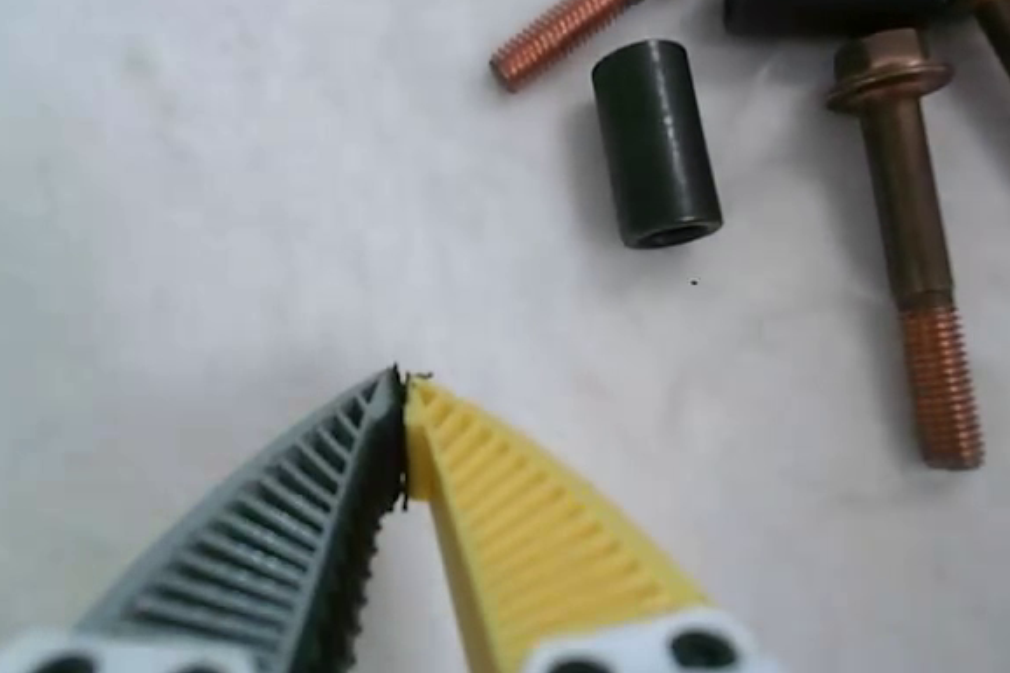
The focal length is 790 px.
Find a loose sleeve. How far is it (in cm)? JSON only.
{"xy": [657, 144], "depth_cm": 14.0}
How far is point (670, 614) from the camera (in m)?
0.082
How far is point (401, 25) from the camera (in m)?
0.172
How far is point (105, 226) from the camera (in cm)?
17.1
